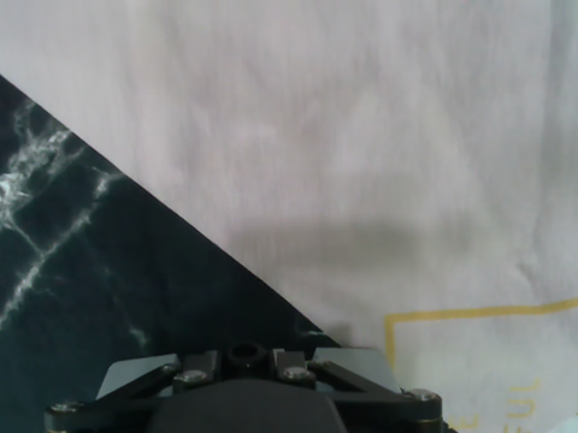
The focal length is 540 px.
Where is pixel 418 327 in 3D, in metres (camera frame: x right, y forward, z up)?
(0.079, 0.340, -0.068)

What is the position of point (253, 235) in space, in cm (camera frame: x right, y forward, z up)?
(-2.1, 31.5, -1.1)

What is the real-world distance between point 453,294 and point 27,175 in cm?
25.6

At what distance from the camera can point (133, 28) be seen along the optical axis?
0.904 ft

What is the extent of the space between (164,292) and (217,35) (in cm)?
15.0

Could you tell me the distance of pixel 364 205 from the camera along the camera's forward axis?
31.5 cm

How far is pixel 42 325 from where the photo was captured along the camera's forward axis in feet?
1.055

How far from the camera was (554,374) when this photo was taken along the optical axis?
0.357 meters

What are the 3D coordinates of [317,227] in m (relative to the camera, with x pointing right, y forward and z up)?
(0.016, 0.317, -0.007)

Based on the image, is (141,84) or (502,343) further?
(502,343)

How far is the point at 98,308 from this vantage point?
321 millimetres

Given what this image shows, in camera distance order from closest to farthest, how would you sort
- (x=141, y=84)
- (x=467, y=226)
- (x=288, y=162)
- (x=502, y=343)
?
1. (x=141, y=84)
2. (x=288, y=162)
3. (x=467, y=226)
4. (x=502, y=343)

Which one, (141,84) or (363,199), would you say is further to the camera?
(363,199)

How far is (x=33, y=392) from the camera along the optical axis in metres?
0.334

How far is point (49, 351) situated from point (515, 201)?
0.291 metres

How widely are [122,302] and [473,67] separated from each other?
238mm

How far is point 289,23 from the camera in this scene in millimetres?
282

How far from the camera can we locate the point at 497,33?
0.293 m

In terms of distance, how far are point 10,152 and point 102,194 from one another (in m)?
0.054

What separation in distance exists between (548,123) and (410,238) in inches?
3.82

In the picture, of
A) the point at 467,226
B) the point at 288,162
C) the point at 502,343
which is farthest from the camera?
the point at 502,343

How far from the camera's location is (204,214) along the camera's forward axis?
309mm
